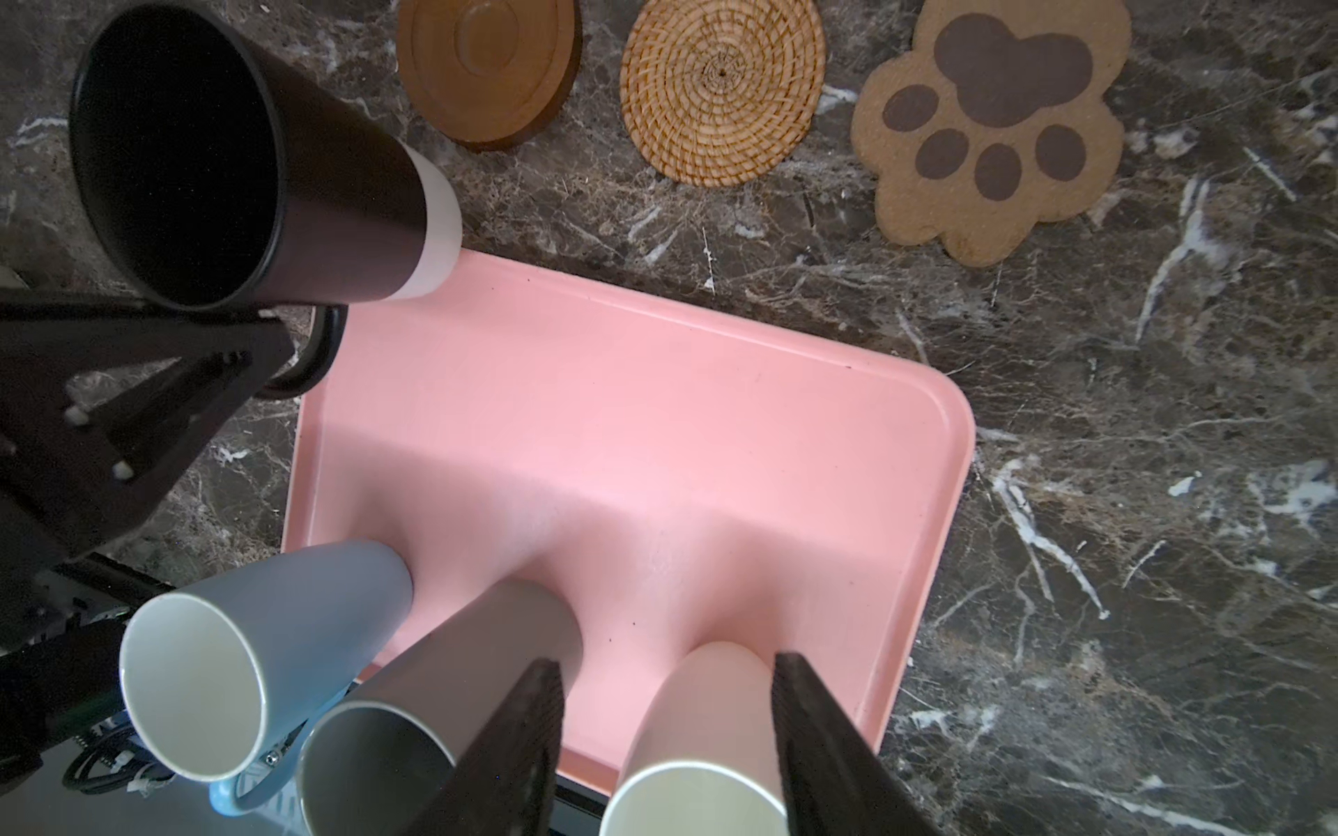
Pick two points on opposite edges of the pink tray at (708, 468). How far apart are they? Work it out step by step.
Actual size ≈ 38.4 cm
Edge pixels: (295, 459), (918, 617)
Apparent size = sqrt((918 - 295)^2 + (617 - 459)^2) = 643 px
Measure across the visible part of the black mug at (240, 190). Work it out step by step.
Actual size ≈ 8.8 cm
Edge pixels: (148, 298), (325, 92)
Apparent size = sqrt((325 - 148)^2 + (298 - 92)^2) = 272 px
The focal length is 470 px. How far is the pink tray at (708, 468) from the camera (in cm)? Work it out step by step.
Depth = focal length * actual size / apparent size = 470 * 38.4 / 643 = 28.1 cm
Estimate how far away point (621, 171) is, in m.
0.261
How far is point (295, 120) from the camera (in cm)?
14.8
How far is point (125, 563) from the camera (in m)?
0.359
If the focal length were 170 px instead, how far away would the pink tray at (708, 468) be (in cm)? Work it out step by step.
Depth = focal length * actual size / apparent size = 170 * 38.4 / 643 = 10.2 cm
